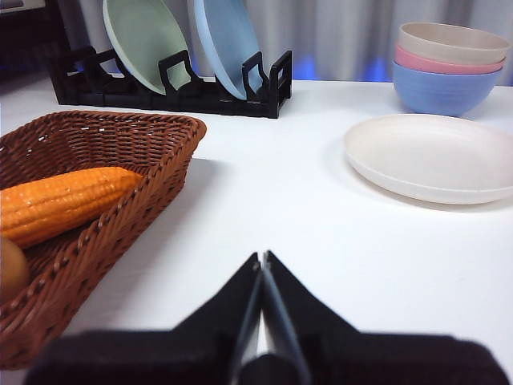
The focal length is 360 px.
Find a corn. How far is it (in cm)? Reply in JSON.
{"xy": [60, 203], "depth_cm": 28.5}
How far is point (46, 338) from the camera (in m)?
0.218
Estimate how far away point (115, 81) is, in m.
0.692
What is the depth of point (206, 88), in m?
0.667
